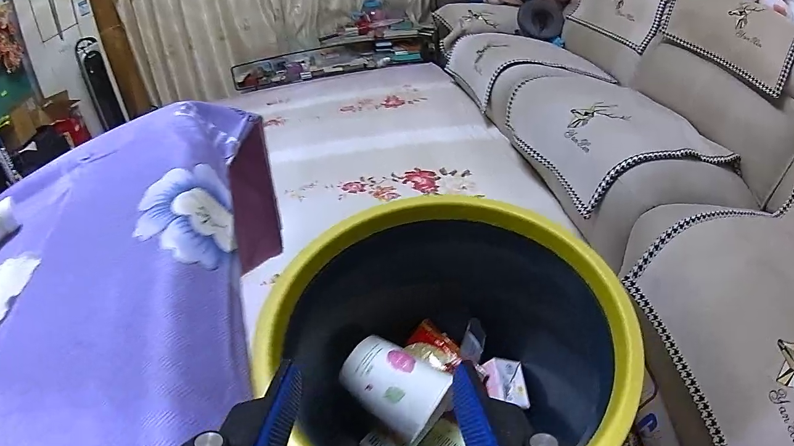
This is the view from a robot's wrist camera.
### The white paper cup at [401, 389]: how wide, in m? Round it.
I'd put it at 0.06 metres.

### depth of the white paper cup at [401, 389]
Measure in m. Round it.
The depth is 0.28 metres.

